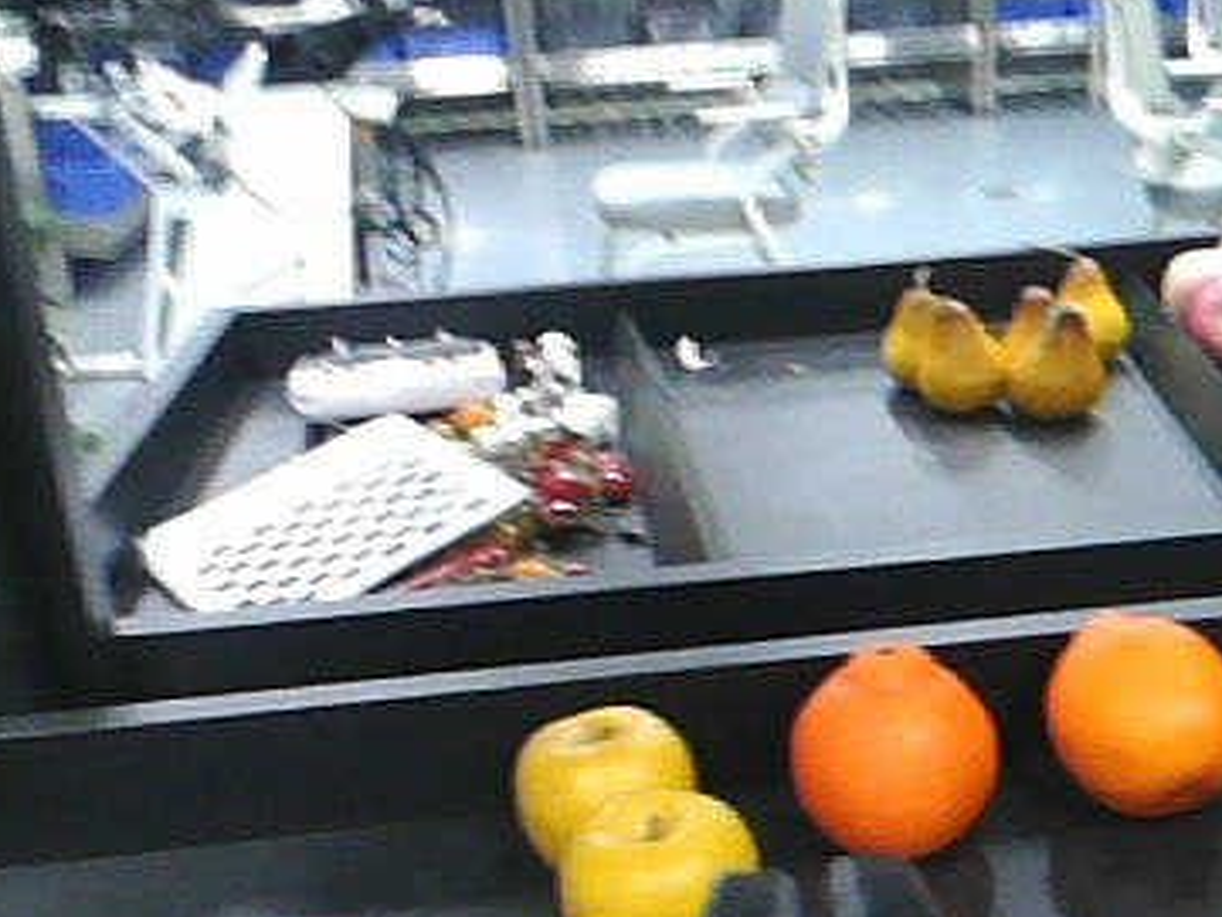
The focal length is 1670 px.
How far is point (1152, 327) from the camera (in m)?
1.43
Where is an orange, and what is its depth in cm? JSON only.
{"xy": [1155, 731], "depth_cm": 74.2}
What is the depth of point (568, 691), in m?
0.80
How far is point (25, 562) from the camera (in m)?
0.79
